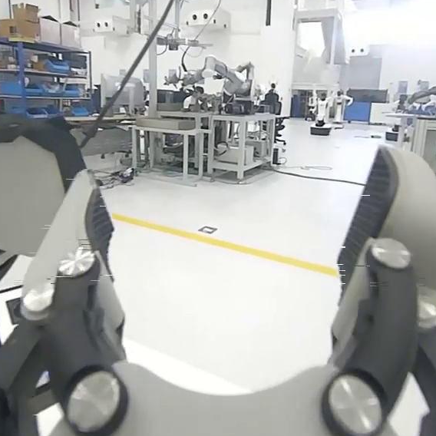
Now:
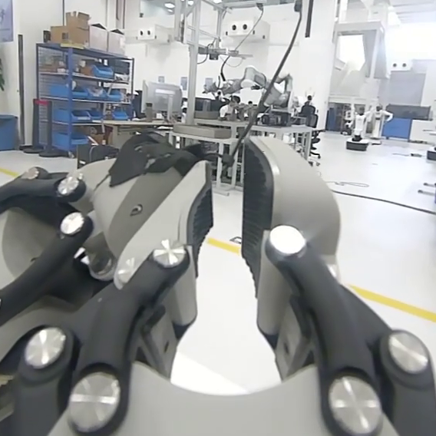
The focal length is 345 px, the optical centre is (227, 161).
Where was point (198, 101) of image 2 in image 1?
[160, 93]
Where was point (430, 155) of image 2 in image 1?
[388, 136]
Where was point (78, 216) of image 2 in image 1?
out of view
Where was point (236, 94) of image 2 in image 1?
[199, 84]
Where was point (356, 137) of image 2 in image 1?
[319, 122]
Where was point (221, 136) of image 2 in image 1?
[185, 127]
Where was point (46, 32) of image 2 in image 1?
out of view
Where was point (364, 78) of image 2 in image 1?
[324, 64]
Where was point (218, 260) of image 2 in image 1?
[187, 251]
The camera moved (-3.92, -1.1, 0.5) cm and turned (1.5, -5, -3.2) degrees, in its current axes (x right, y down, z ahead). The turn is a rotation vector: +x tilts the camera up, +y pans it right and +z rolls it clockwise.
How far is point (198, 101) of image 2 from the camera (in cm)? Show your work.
In image 1: (160, 93)
Lens distortion: small
Without the rotation = (160, 93) rotated by (-1.5, 5, 3.2) degrees = (195, 100)
Parallax in x = 195 - 198 = -3 px, too small to triangulate
Estimated depth: about 459.0 cm
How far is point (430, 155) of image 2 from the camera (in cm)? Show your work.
In image 1: (388, 136)
Lens distortion: small
Without the rotation = (388, 136) rotated by (-1.5, 5, 3.2) degrees = (427, 154)
Parallax in x = 427 - 430 = -3 px, too small to triangulate
Estimated depth: about 650.4 cm
